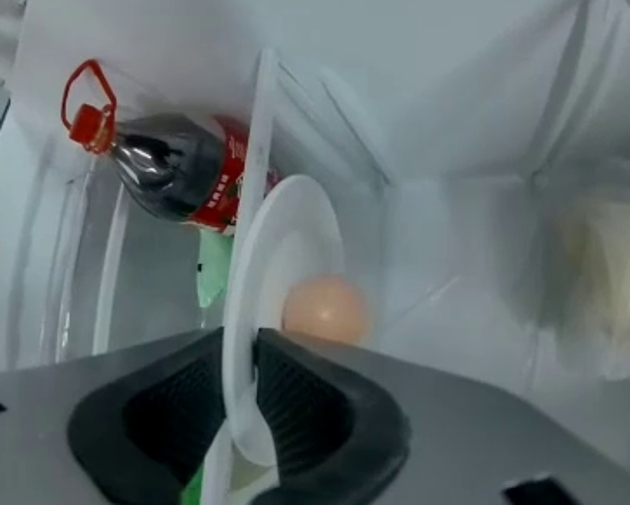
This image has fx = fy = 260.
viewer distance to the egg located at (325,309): 0.141 m
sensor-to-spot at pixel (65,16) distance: 0.074 m
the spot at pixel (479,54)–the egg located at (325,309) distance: 0.180 m
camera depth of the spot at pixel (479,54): 0.129 m
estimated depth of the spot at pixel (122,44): 0.109 m
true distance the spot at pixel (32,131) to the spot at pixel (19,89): 0.083 m
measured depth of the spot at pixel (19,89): 0.122 m
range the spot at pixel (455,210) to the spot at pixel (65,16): 0.438 m
